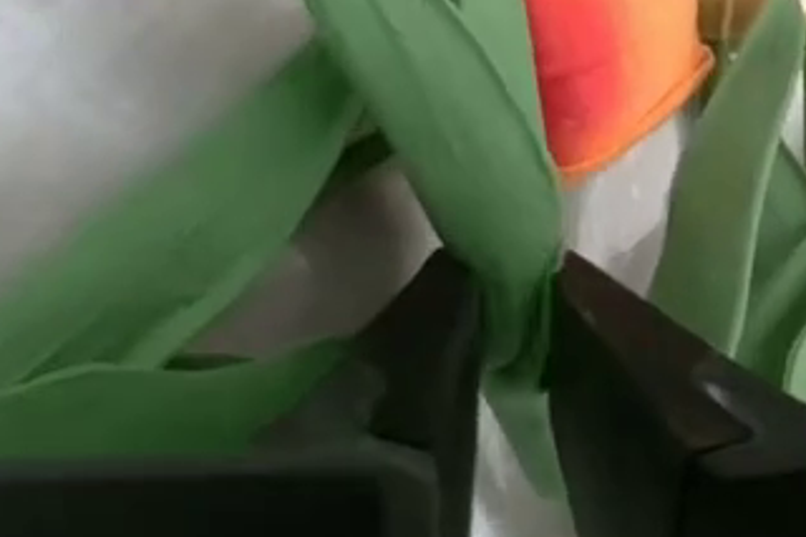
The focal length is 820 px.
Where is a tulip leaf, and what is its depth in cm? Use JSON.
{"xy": [119, 296], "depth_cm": 8.9}
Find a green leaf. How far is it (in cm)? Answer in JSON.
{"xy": [724, 165], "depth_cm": 12.5}
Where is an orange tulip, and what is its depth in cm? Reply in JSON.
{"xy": [613, 11], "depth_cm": 10.8}
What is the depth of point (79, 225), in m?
0.091
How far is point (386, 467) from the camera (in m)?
0.035
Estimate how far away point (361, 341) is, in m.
0.078
